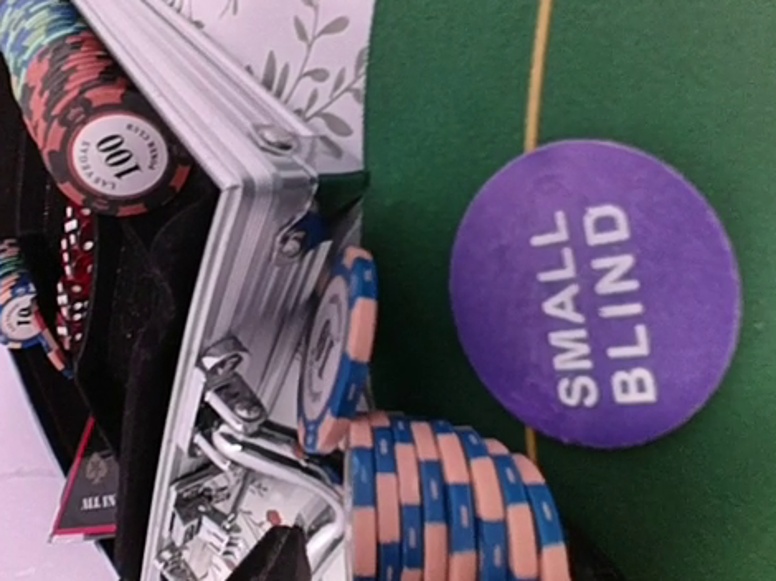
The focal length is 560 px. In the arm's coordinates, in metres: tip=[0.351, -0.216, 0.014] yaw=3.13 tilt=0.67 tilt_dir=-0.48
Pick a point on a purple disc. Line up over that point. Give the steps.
Purple disc: at (593, 273)
Spot straight below the gripper: (470, 516)
Offset right in the picture ≈ 0.023 m
Offset up in the picture ≈ 0.052 m
Picture right, in the arm's axes = (cos(yaw), sin(yaw)) = (cos(3.13), sin(3.13)) = (-1.000, 0.012)
Picture up, in the arm's axes = (-sin(yaw), cos(yaw)) = (-0.012, -1.000)
Move = offset right × picture right + offset up × picture up = 0.023 × (-1.000, 0.012) + 0.052 × (-0.012, -1.000) = (-0.024, -0.052) m
Goal = tip + move = (0.351, -0.216) + (-0.024, -0.052) = (0.327, -0.268) m
Distance to move = √((-0.024)² + (-0.052)²) = 0.057 m
Lined up already (within 0.02 m)? 0.057 ≥ 0.02, so no
